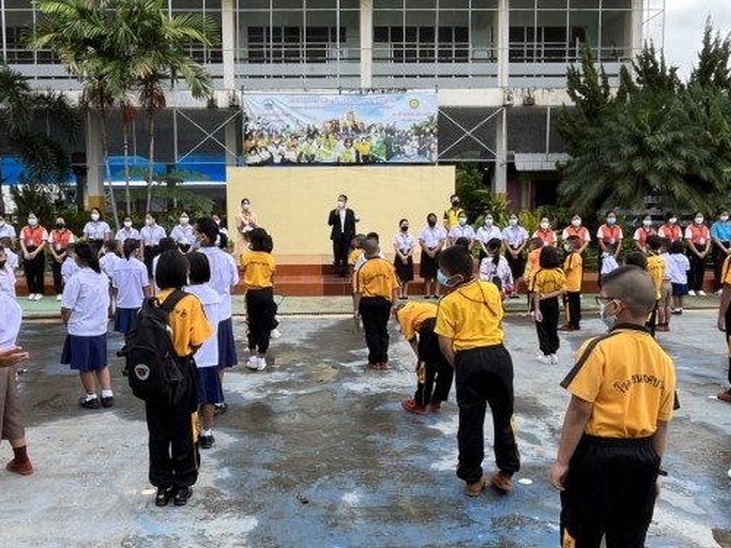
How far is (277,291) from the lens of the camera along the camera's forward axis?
14719 mm

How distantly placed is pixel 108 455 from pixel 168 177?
1474 cm

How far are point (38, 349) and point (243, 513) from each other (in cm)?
635

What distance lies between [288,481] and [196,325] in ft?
4.21

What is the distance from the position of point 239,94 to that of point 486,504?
1927 centimetres

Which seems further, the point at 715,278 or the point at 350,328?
the point at 715,278

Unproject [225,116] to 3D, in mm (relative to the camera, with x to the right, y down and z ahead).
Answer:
(-4321, -4885, 23268)

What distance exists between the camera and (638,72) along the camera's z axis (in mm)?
21103

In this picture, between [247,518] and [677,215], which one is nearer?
[247,518]

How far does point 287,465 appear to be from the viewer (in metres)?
5.50

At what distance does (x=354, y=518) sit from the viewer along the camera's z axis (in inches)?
181

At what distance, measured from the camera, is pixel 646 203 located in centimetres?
1811

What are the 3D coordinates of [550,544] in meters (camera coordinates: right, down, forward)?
(1.03, 1.51, 4.26)

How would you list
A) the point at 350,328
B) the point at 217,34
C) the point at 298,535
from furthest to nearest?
1. the point at 217,34
2. the point at 350,328
3. the point at 298,535

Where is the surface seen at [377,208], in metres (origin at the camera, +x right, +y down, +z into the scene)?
(0.30, -1.61, 18.50)

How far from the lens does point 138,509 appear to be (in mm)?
4692

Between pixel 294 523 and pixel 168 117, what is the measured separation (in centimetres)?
2131

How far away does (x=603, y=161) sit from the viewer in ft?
61.9

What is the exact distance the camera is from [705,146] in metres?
17.9

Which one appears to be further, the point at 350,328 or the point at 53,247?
the point at 53,247

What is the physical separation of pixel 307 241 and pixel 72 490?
13.4 meters

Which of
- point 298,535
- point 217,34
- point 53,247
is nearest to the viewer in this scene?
point 298,535

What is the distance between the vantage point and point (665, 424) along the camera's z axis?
11.1ft
